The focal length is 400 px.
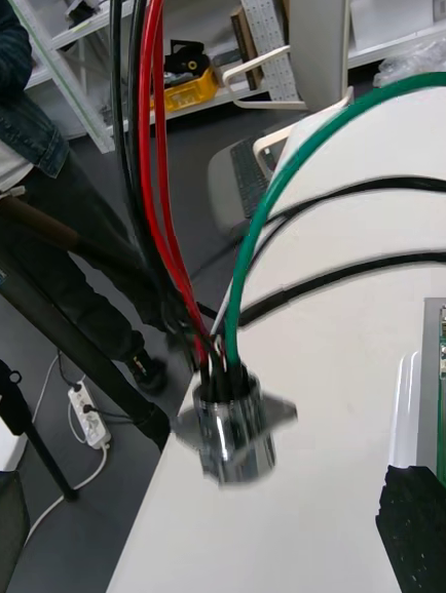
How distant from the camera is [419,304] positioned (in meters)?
0.47

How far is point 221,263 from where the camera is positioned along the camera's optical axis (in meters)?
1.90

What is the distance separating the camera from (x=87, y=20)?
2630mm

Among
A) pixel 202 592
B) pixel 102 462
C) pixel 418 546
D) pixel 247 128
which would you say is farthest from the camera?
pixel 247 128

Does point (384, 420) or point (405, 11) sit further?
point (405, 11)

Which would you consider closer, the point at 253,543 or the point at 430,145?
the point at 253,543

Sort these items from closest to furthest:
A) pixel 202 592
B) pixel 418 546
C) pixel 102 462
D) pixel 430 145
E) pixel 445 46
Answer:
1. pixel 418 546
2. pixel 202 592
3. pixel 430 145
4. pixel 102 462
5. pixel 445 46

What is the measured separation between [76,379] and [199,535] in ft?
5.77

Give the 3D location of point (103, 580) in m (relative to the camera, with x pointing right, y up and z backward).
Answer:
(-0.387, -0.922, -1.274)

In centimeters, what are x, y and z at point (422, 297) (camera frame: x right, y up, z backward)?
(23.3, -0.1, -47.5)

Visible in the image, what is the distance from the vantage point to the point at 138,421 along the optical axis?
76.6 centimetres

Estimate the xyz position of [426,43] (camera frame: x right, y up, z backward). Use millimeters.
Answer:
(1119, 1393, -2227)

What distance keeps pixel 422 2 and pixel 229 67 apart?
1075 mm

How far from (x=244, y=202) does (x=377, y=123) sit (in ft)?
1.67

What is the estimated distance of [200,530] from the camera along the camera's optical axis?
15.43 inches

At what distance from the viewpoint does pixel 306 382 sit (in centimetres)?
45.3

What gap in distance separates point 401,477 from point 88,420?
1818mm

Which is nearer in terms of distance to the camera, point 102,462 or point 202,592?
point 202,592

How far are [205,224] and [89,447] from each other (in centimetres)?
122.8

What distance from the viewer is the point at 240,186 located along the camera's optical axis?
49.13 inches

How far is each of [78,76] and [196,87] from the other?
1144 millimetres

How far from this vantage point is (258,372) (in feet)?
1.58

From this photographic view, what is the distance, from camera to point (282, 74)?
93.65 inches
